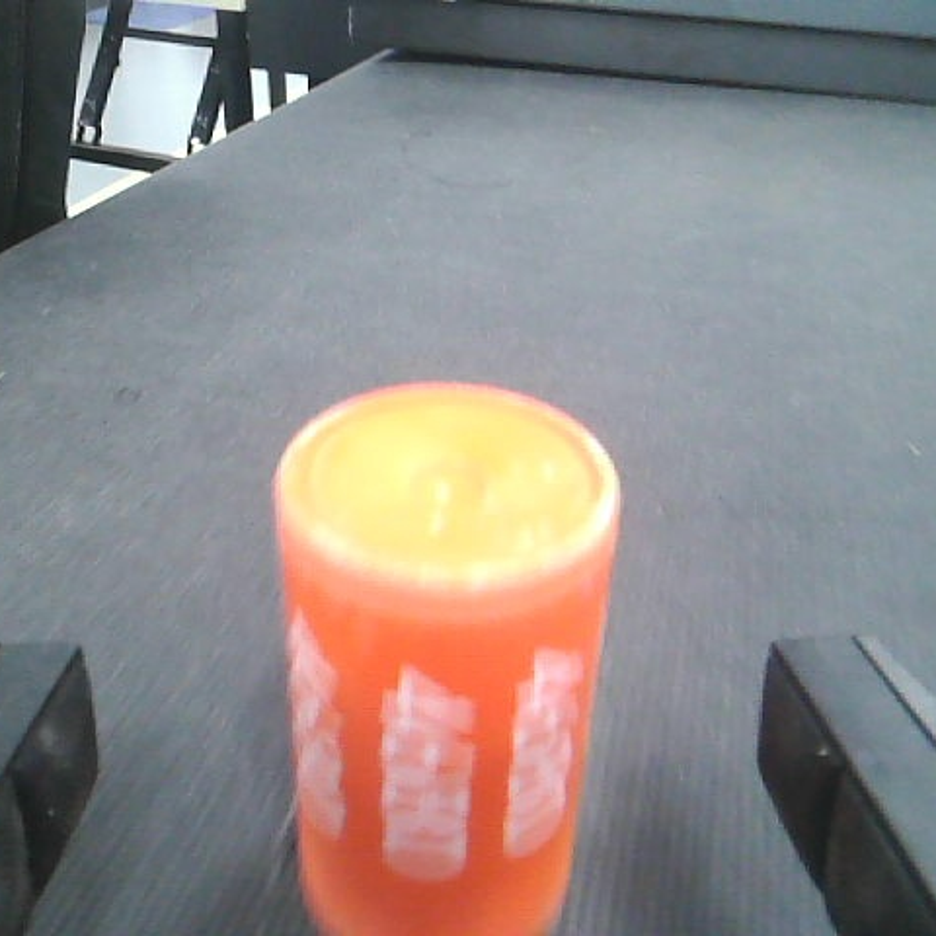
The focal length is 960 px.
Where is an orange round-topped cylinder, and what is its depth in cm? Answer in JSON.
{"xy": [447, 511], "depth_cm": 12.0}
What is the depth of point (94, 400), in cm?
27.1
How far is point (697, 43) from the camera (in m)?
0.647
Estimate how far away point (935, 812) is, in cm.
8.1
